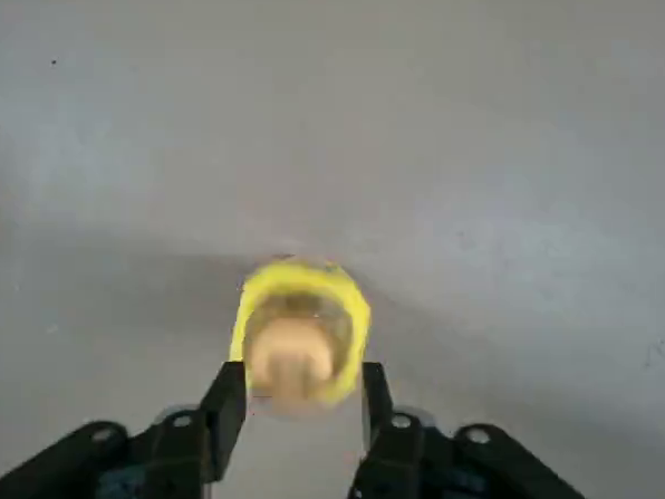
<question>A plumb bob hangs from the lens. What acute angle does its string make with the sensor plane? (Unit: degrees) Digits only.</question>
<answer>87</answer>
